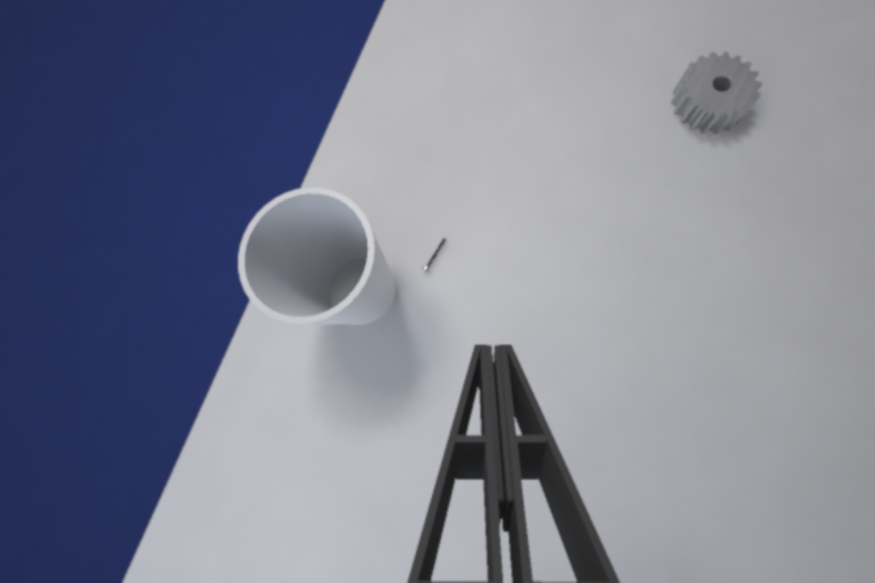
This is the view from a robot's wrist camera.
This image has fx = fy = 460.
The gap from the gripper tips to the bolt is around 7.2 in.
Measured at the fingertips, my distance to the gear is 10.4 in.
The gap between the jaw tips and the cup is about 7.3 in.
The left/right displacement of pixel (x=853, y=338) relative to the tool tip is 9.0 in right.
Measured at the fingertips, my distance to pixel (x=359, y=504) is 7.9 in.
